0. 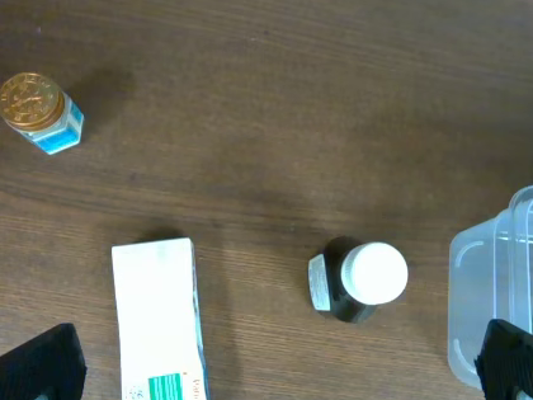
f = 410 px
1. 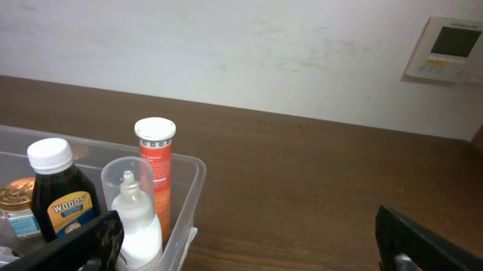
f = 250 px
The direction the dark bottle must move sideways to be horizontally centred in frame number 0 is left.
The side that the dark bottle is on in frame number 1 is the left.
